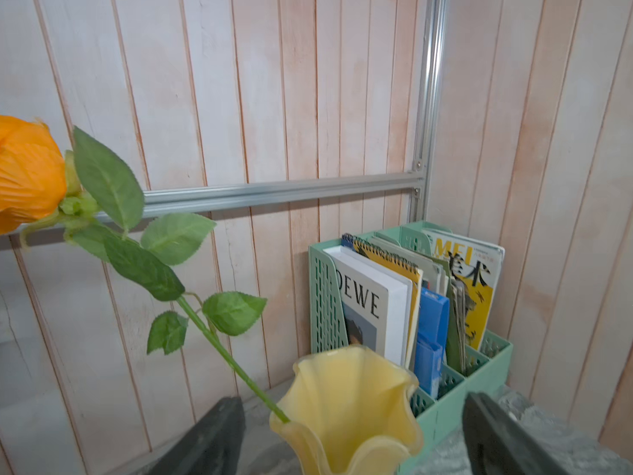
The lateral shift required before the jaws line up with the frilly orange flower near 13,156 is 0.20 meters left.
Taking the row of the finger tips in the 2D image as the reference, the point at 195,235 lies above it.
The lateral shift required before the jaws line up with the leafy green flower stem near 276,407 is 0.07 meters left.
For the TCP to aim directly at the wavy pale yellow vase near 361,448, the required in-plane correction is 0.01 meters right and 0.16 meters down.
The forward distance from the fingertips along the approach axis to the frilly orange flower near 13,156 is 0.11 meters.
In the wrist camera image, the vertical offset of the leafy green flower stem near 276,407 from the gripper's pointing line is 0.16 meters down.
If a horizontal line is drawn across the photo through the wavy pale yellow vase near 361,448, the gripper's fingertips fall above it.
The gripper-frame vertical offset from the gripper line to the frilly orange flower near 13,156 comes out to 0.05 meters up.
